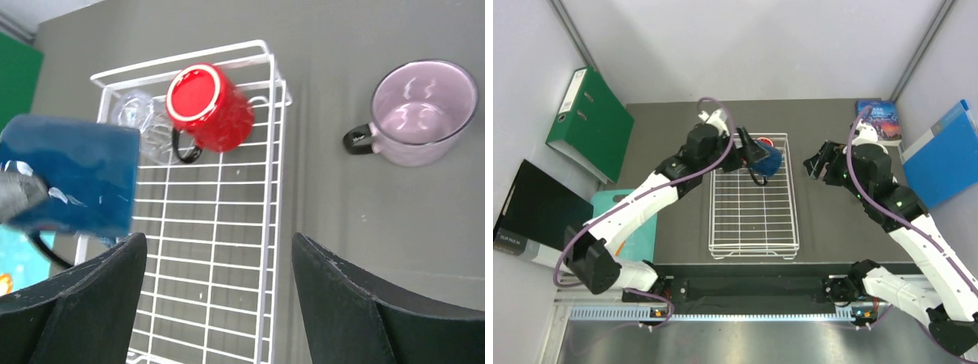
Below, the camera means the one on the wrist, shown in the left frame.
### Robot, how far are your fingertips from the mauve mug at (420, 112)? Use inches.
13.6

